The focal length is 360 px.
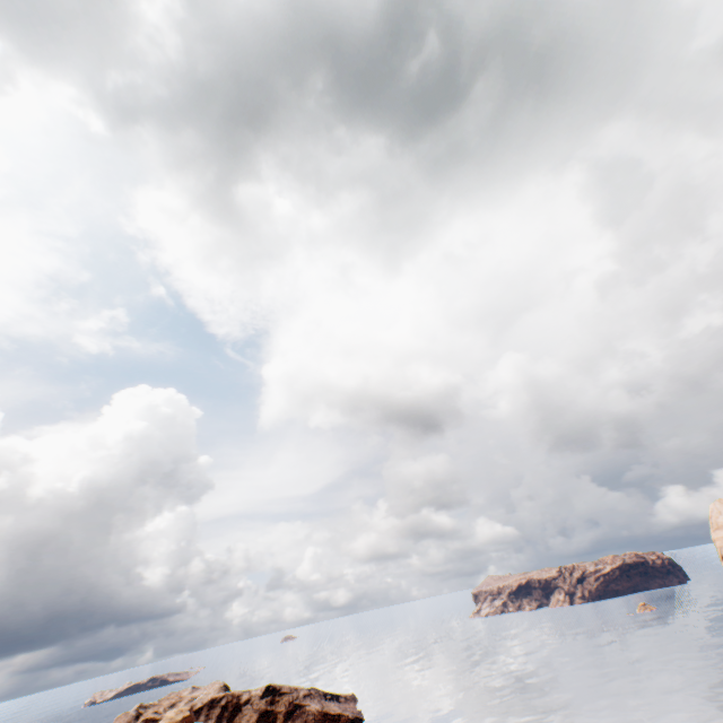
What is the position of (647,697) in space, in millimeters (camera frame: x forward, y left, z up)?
(60594, -48002, -56333)

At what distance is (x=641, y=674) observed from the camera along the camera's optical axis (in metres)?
70.4

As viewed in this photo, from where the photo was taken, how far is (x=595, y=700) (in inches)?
2498

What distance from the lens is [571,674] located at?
78.4 metres

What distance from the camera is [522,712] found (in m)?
65.2

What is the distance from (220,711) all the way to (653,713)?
8150cm

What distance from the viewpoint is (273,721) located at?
76.2 m

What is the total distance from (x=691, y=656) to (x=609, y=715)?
1304 inches

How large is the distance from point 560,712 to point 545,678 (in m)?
21.1

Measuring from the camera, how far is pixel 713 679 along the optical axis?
62000 millimetres

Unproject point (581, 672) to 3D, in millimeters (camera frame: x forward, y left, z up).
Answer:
(78500, -47713, -67584)

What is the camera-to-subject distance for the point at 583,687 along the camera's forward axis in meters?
70.4

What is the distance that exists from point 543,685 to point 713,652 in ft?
114

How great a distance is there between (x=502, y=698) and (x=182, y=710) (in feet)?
215

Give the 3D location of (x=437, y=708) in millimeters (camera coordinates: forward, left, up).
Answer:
(75438, -15913, -72491)

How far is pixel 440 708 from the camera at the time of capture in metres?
75.2

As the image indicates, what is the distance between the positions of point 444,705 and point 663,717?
41.0 m

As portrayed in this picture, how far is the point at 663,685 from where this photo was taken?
63969mm
